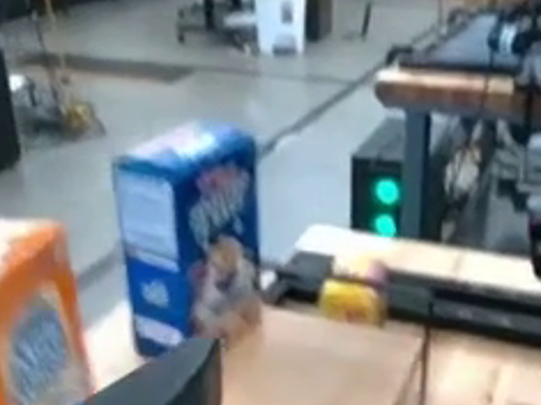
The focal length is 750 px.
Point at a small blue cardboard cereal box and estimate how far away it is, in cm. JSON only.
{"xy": [185, 178], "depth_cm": 37.4}
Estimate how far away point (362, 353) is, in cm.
44.1
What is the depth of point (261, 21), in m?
5.853
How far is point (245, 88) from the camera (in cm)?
488.9
